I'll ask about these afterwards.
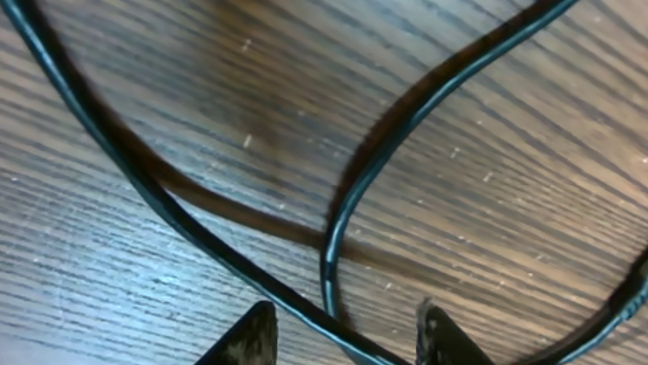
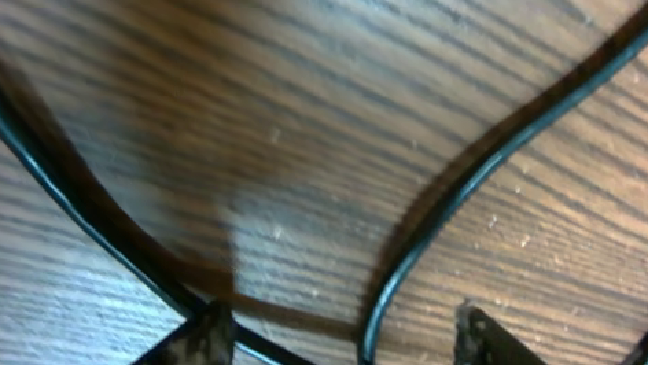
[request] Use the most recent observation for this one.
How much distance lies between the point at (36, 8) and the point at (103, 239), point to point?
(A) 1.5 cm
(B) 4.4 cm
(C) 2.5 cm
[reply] B
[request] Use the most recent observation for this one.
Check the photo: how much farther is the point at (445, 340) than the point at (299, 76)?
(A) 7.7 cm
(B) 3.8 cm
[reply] B
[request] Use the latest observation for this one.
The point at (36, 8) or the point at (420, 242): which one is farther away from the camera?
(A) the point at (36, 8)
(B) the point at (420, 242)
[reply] B
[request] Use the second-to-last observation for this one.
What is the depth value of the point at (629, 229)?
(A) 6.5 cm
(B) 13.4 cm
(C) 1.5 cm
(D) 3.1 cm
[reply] B
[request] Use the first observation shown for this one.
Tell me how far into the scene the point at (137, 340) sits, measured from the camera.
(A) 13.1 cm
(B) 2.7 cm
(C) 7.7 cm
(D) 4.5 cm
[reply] A
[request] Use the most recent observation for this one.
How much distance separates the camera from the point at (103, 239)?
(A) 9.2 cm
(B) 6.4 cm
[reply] A
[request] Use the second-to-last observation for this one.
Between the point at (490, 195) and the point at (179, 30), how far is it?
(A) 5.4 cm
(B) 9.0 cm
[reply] B
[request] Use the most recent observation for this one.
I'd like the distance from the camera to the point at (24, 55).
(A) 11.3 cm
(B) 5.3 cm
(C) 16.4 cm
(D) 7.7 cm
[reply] D
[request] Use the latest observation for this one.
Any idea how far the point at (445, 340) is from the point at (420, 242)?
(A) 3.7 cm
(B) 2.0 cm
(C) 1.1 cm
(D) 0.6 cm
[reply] A
